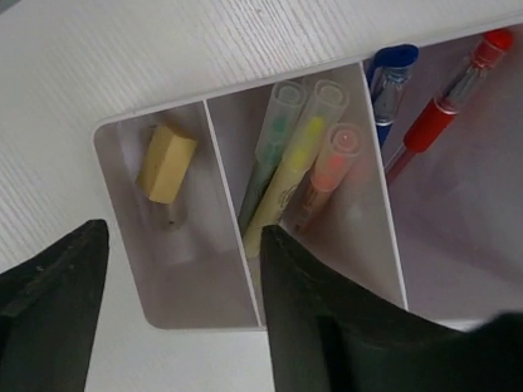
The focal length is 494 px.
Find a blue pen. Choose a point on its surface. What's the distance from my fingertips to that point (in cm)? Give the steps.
Where the fingertips would meet: at (181, 232), depth ≈ 14.9 cm
Blue pen: at (389, 78), depth ≈ 15.6 cm
Forward = object depth − fingertip depth = 15.6 − 14.9 = 0.7 cm
Right of the fingertips ≈ 6.6 cm
Down from the fingertips ≈ -4.8 cm
Straight-line distance = √(forward² + right² + down²) = √(0.7² + 6.6² + (-4.8)²) = 8.2 cm
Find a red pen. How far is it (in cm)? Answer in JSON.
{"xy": [442, 112], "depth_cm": 17.3}
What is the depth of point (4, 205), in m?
0.270
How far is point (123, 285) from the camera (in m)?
0.282
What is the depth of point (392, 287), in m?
0.176
